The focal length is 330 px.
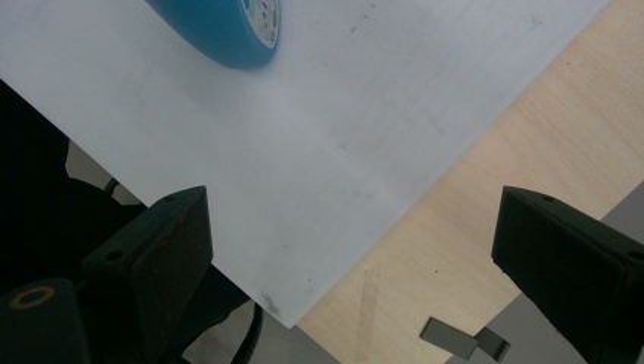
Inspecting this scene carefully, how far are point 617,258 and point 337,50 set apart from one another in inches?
8.26

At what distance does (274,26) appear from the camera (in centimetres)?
21.9

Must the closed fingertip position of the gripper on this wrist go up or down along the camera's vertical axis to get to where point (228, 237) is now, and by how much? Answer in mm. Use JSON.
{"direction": "down", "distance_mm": 38}

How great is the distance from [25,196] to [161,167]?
0.223 metres

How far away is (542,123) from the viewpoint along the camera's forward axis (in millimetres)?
245

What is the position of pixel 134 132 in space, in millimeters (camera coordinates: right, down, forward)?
(-147, -39, 259)

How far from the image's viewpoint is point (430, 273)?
26.9 cm

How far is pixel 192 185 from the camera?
26.0 cm

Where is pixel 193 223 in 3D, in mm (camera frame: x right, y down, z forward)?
(-33, 11, 86)

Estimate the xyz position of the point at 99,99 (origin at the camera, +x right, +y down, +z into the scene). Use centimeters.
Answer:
(-17.5, -6.5, 25.8)

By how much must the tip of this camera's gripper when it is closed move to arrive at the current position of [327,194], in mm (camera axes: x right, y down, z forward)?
(-4, 4, 137)

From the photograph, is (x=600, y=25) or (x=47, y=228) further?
(x=47, y=228)

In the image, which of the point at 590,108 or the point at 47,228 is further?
the point at 47,228

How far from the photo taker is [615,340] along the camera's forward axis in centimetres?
6.3

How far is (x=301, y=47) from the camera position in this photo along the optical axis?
0.779 ft

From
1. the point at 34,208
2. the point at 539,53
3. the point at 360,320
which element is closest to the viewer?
the point at 539,53

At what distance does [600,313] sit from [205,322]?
0.465 metres

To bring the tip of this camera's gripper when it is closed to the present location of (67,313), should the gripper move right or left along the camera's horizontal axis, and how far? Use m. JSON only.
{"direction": "left", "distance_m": 0.050}

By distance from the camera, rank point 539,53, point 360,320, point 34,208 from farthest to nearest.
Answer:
point 34,208, point 360,320, point 539,53

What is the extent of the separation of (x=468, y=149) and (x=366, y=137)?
0.081m

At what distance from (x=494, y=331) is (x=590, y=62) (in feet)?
0.759

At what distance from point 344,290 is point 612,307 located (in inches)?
9.02

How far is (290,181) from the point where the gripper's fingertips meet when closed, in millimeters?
143

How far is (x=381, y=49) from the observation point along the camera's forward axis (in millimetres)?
232

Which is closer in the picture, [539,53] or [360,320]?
[539,53]

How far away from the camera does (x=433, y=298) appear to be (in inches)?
10.68

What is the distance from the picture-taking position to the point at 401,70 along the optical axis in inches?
9.16
